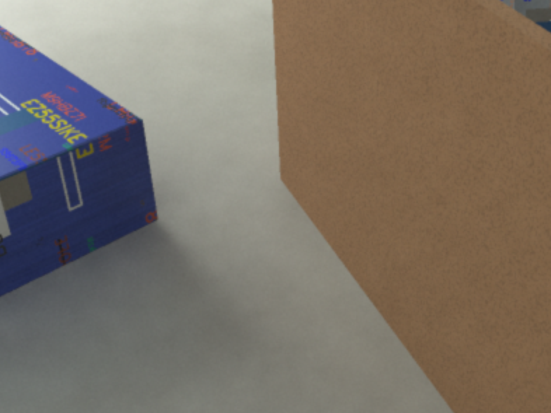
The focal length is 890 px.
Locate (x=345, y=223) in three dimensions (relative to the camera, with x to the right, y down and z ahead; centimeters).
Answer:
(3.3, 0.8, 41.8)

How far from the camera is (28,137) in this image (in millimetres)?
424

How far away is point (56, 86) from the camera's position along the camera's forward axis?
0.466 metres

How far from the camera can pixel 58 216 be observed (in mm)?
427

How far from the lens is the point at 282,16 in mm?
430

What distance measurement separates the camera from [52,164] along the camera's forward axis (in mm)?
412

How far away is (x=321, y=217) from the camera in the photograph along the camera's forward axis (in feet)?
1.472

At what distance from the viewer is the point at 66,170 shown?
0.419 meters

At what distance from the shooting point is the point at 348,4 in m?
0.354

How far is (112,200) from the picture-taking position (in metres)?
0.445
